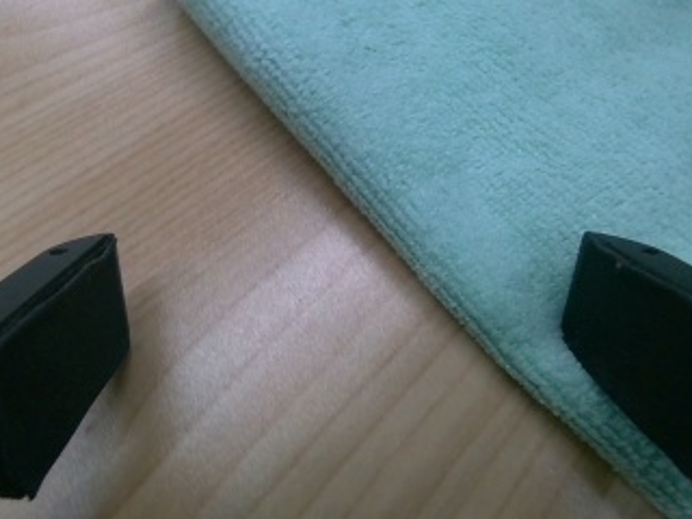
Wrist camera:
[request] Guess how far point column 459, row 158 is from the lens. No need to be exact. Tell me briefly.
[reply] The camera is separated from point column 459, row 158 by 11 centimetres.
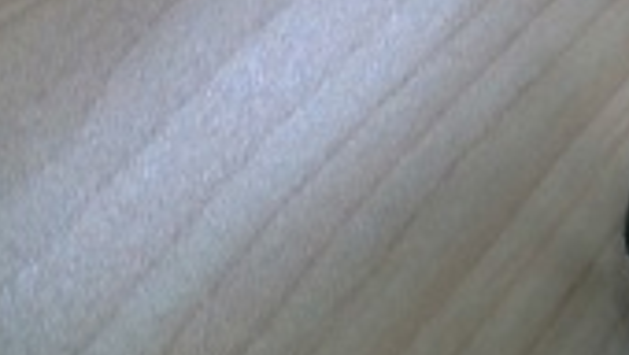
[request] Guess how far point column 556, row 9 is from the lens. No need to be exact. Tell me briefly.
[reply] The camera is separated from point column 556, row 9 by 12 centimetres.
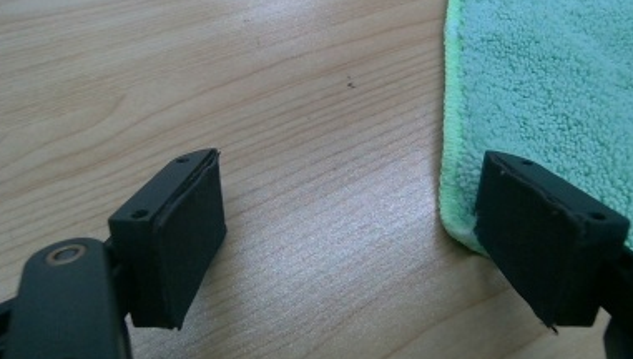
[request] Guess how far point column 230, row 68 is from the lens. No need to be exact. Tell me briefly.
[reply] The camera is separated from point column 230, row 68 by 13 centimetres.
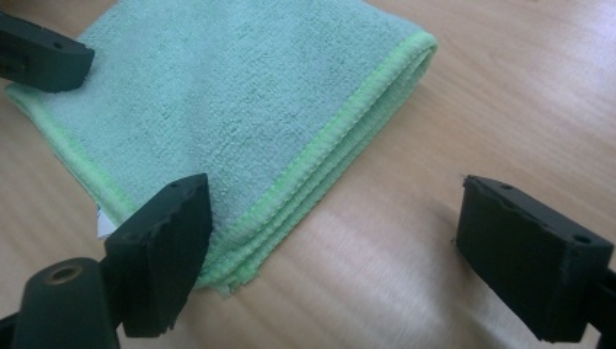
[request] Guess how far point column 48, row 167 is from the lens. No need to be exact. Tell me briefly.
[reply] The camera is separated from point column 48, row 167 by 12 centimetres.
